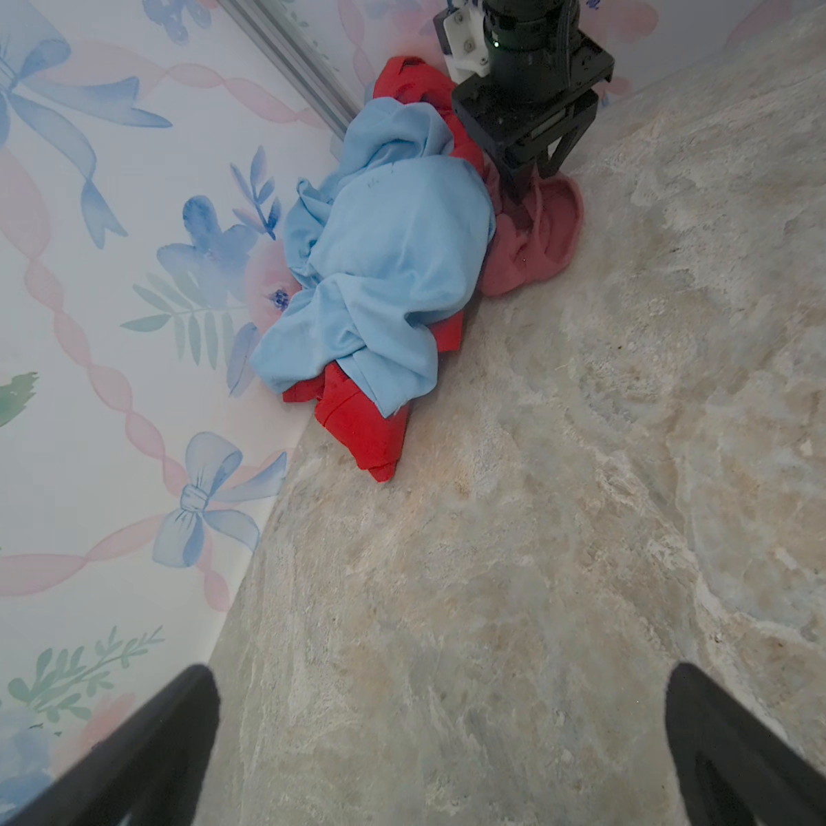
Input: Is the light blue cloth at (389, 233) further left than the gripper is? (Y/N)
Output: Y
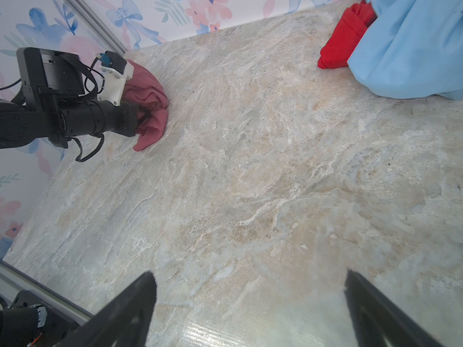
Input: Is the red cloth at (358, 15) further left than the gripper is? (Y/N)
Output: N
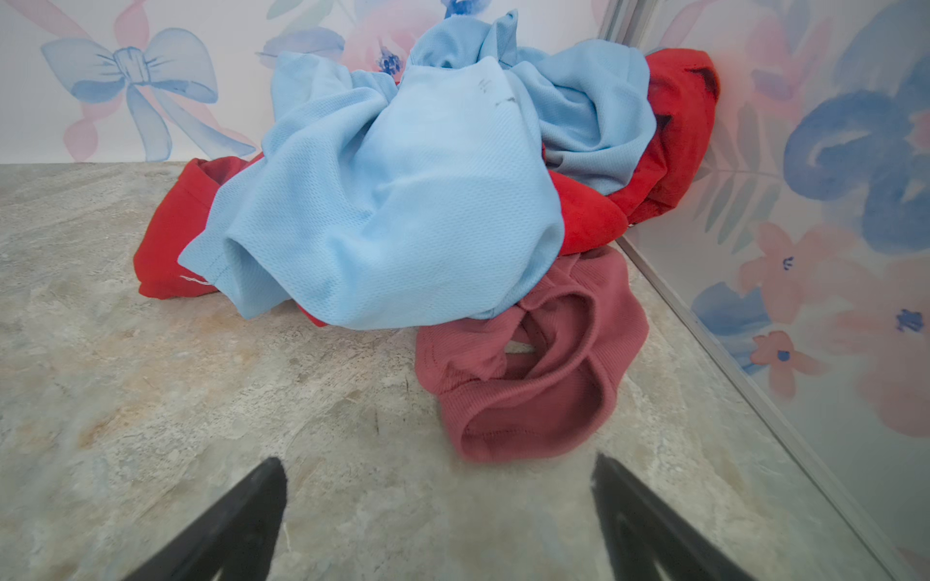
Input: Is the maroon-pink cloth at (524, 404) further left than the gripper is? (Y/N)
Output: N
